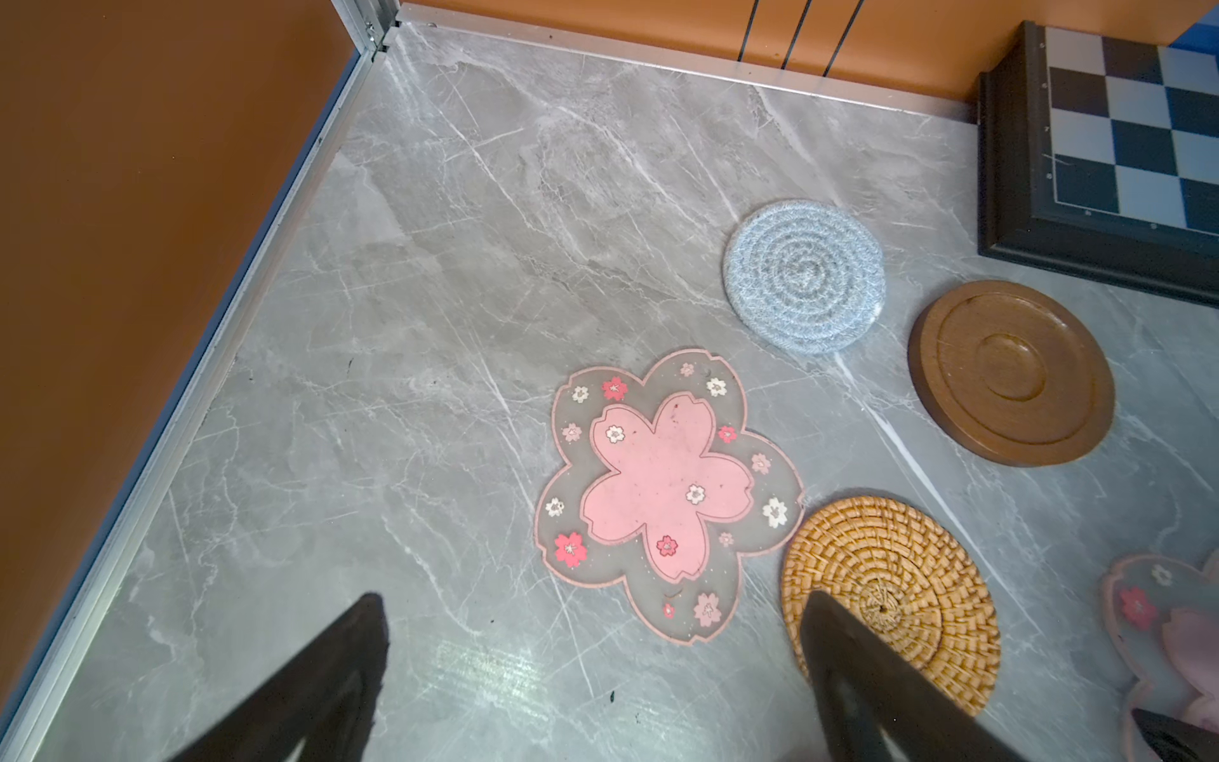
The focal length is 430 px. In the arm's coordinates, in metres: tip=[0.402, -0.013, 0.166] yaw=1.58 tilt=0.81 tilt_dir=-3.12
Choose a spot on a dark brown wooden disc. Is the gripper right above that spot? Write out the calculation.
Dark brown wooden disc: pixel (1009, 369)
Where the gripper would land: (592, 571)
Offset right in the picture ~ 0.257 m
Offset up in the picture ~ 0.106 m
Picture right, in the arm's axes = (cos(yaw), sin(yaw)) = (cos(1.58), sin(1.58)) = (-0.009, 1.000)
Picture up, in the arm's axes = (-sin(yaw), cos(yaw)) = (-1.000, -0.009)
Move = offset right * picture right + offset up * picture up = 0.257 * (-0.009, 1.000) + 0.106 * (-1.000, -0.009) = (-0.108, 0.256) m
New position = tip + move = (0.402, -0.013) + (-0.108, 0.256) = (0.294, 0.243) m
Length of the move = sqrt((-0.108)**2 + 0.256**2) = 0.278 m
Lined up (within 0.02 m)? 0.278 >= 0.02, so no
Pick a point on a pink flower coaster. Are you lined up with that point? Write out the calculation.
Pink flower coaster: pixel (670, 496)
Where the gripper would land: (592, 571)
Offset right in the picture ~ 0.045 m
Offset up in the picture ~ 0.038 m
Picture right, in the arm's axes = (cos(yaw), sin(yaw)) = (cos(1.58), sin(1.58)) = (-0.009, 1.000)
Picture up, in the arm's axes = (-sin(yaw), cos(yaw)) = (-1.000, -0.009)
Move = offset right * picture right + offset up * picture up = 0.045 * (-0.009, 1.000) + 0.038 * (-1.000, -0.009) = (-0.038, 0.045) m
New position = tip + move = (0.402, -0.013) + (-0.038, 0.045) = (0.364, 0.032) m
Length of the move = sqrt((-0.038)**2 + 0.045**2) = 0.059 m
Lined up (within 0.02 m)? 0.059 >= 0.02, so no
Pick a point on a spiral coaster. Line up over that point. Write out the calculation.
Spiral coaster: pixel (802, 258)
Where the gripper would land: (592, 571)
Offset right in the picture ~ 0.142 m
Offset up in the picture ~ 0.181 m
Picture right, in the arm's axes = (cos(yaw), sin(yaw)) = (cos(1.58), sin(1.58)) = (-0.009, 1.000)
Picture up, in the arm's axes = (-sin(yaw), cos(yaw)) = (-1.000, -0.009)
Move = offset right * picture right + offset up * picture up = 0.142 * (-0.009, 1.000) + 0.181 * (-1.000, -0.009) = (-0.182, 0.140) m
New position = tip + move = (0.402, -0.013) + (-0.182, 0.140) = (0.220, 0.127) m
Length of the move = sqrt((-0.182)**2 + 0.140**2) = 0.230 m
Lined up before moving (within 0.02 m)? 0.230 >= 0.02, so no
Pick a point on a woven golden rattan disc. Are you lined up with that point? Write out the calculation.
Woven golden rattan disc: pixel (870, 551)
Where the gripper would land: (592, 571)
Offset right in the picture ~ 0.152 m
Offset up in the picture ~ 0.009 m
Picture right, in the arm's axes = (cos(yaw), sin(yaw)) = (cos(1.58), sin(1.58)) = (-0.009, 1.000)
Picture up, in the arm's axes = (-sin(yaw), cos(yaw)) = (-1.000, -0.009)
Move = offset right * picture right + offset up * picture up = 0.152 * (-0.009, 1.000) + 0.009 * (-1.000, -0.009) = (-0.010, 0.152) m
New position = tip + move = (0.402, -0.013) + (-0.010, 0.152) = (0.392, 0.139) m
Length of the move = sqrt((-0.010)**2 + 0.152**2) = 0.152 m
Lined up (within 0.02 m)? 0.152 >= 0.02, so no
